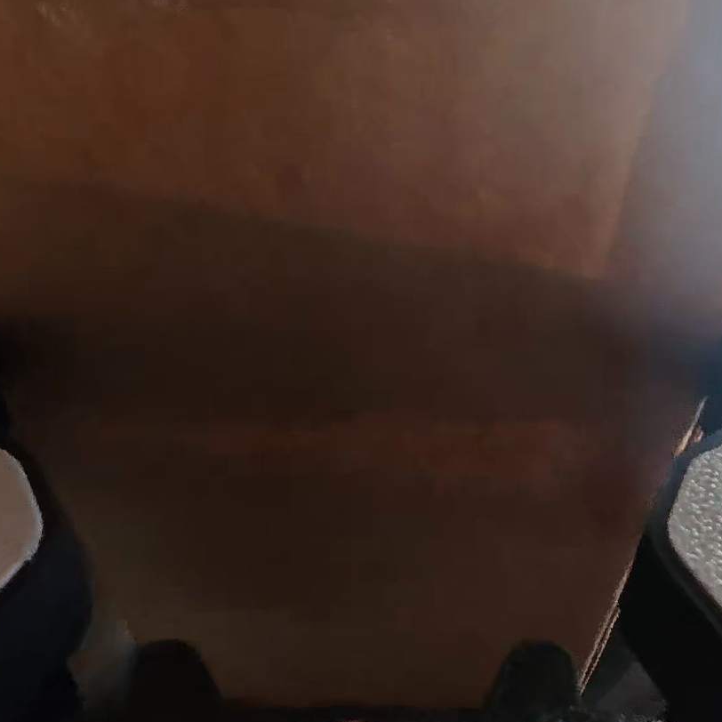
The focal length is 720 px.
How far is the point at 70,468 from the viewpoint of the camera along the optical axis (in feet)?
0.407

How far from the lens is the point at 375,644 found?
162 mm

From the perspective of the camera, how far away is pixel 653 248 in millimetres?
83

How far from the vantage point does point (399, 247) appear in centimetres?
8.6

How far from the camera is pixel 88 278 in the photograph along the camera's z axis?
3.65 inches

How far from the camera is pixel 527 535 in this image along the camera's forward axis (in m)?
0.128

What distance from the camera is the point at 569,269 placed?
0.086 meters
